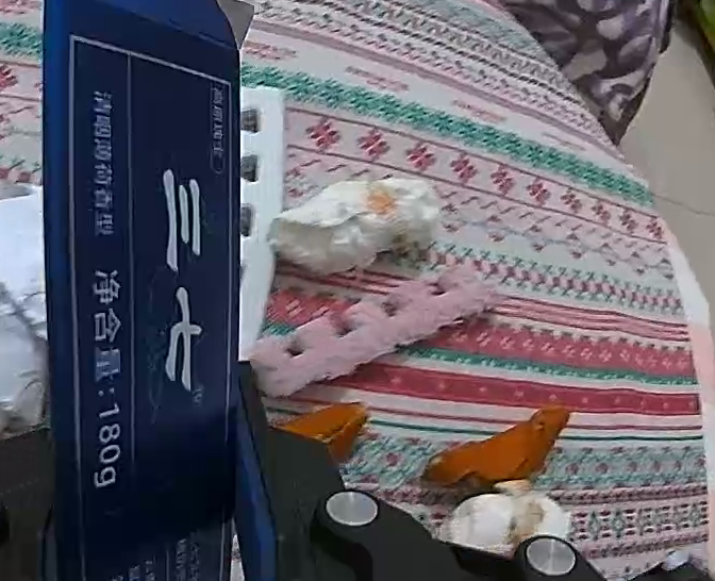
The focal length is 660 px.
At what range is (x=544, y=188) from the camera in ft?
1.303

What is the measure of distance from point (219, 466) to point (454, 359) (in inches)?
9.06

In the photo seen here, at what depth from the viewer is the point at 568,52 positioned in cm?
56.5

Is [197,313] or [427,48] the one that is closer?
[197,313]

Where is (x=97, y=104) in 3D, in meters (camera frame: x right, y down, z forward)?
(-0.031, -0.023, 0.073)

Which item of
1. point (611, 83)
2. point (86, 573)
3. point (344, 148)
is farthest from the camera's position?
point (611, 83)

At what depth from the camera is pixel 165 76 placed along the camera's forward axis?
8.5 centimetres

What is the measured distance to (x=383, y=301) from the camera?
312 millimetres

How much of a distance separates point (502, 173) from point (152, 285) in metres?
0.327

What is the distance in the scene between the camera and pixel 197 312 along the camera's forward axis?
9.5cm

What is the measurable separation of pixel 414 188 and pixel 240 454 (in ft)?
0.777

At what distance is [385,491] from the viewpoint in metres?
0.282

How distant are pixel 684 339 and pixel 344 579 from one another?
393 millimetres

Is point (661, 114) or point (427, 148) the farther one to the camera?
point (661, 114)

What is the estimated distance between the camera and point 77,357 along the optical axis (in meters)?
0.074

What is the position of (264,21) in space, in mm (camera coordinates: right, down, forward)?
(-49, -156, 357)

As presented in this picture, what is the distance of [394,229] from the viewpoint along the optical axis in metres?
0.311

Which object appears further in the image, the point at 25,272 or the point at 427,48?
the point at 427,48

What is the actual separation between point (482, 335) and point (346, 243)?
9.3 cm

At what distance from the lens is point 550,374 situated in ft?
1.134

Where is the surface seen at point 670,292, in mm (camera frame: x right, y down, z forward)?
(219, 6, 415)

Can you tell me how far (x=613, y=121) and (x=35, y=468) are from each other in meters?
0.600

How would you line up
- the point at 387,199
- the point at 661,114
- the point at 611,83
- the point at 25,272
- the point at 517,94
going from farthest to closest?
the point at 661,114, the point at 611,83, the point at 517,94, the point at 387,199, the point at 25,272
